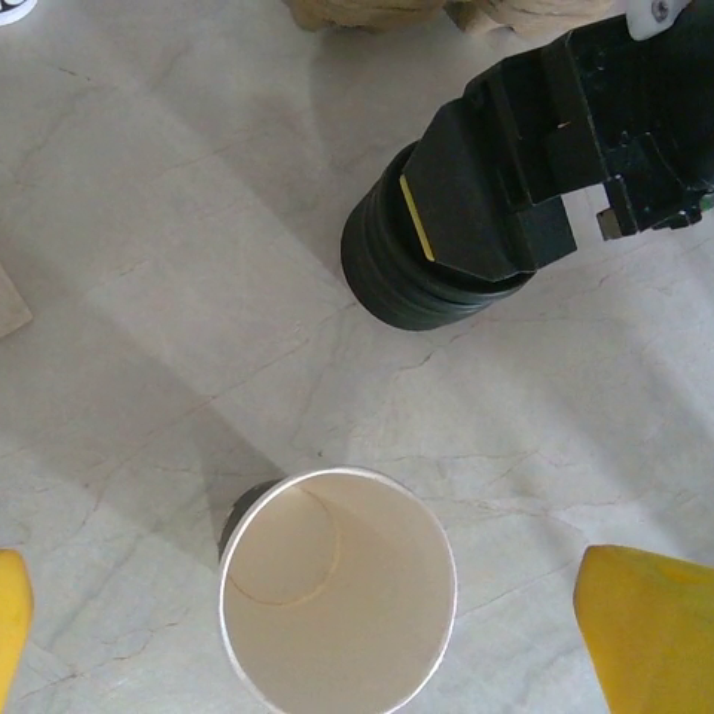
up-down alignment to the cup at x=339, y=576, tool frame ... down: 157 millimetres
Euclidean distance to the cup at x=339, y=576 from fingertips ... 219 millimetres
